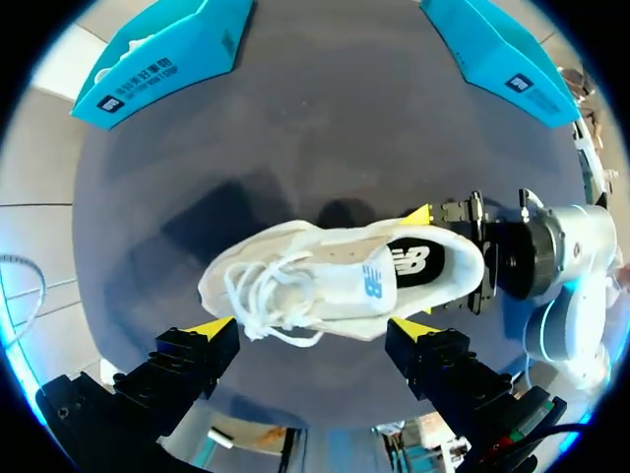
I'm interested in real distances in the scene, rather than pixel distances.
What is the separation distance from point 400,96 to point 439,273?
0.246m

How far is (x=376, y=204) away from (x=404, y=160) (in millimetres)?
72

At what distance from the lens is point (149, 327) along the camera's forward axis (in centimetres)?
27.9

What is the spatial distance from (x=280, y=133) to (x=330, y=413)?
446mm

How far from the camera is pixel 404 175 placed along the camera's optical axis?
23.7 cm

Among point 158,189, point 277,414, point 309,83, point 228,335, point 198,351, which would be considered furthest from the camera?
point 277,414

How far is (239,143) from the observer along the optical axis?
0.244m

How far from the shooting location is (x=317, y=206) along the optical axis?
9.67 inches

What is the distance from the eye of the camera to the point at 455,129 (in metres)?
0.225

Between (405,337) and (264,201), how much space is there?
21.7 cm

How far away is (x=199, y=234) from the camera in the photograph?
257mm

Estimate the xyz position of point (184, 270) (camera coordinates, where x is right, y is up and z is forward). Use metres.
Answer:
(-0.190, -0.043, 0.263)

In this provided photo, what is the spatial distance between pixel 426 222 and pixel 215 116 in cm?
31.1

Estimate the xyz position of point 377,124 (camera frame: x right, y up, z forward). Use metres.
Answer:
(0.084, 0.152, 0.233)

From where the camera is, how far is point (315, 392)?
10.54 inches

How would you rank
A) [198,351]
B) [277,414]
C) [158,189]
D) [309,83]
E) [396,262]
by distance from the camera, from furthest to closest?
[277,414], [158,189], [309,83], [396,262], [198,351]

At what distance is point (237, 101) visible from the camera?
23.9 cm

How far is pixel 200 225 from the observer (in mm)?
256

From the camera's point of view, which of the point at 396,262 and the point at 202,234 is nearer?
the point at 396,262

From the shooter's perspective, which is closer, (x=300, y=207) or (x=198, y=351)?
(x=198, y=351)

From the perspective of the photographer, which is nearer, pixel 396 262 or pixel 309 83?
pixel 396 262

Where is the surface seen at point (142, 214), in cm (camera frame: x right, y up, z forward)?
(-28.8, 4.5, 26.1)

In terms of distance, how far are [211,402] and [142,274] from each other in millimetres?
282
